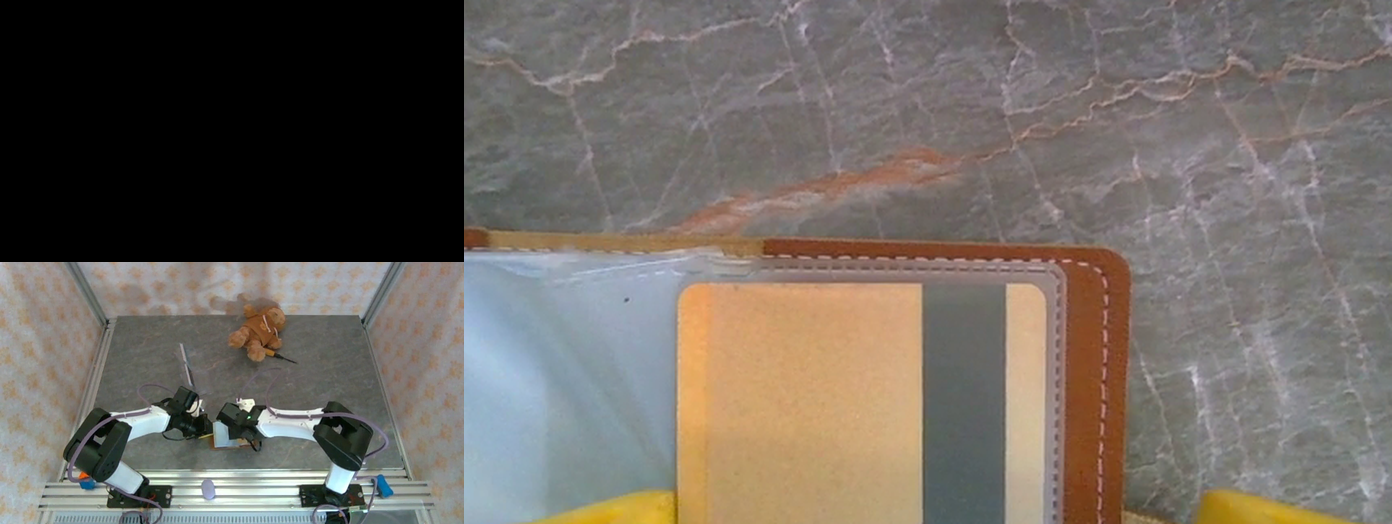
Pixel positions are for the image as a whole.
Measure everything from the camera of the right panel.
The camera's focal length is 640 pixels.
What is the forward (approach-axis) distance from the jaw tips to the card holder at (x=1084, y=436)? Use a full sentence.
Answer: Measured along the approach axis, the fingertips are short of the card holder at (x=1084, y=436) by 0.9 cm.
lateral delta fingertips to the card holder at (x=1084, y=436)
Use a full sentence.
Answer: The left-right offset of the card holder at (x=1084, y=436) with respect to the end effector is 2.2 cm to the right.
